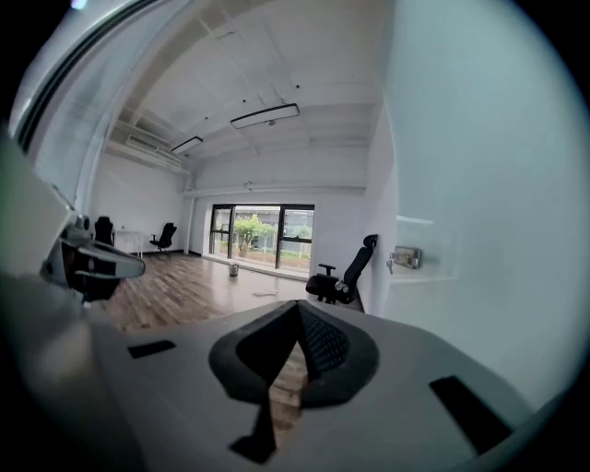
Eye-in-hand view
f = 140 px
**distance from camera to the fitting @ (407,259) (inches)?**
Roughly 16in.

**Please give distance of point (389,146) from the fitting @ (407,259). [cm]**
Roughly 113cm.

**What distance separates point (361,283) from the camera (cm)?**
Roughly 209cm.

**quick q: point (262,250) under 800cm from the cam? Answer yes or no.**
Yes.

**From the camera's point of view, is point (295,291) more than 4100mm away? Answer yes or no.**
No.

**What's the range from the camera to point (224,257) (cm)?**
Roughly 397cm.

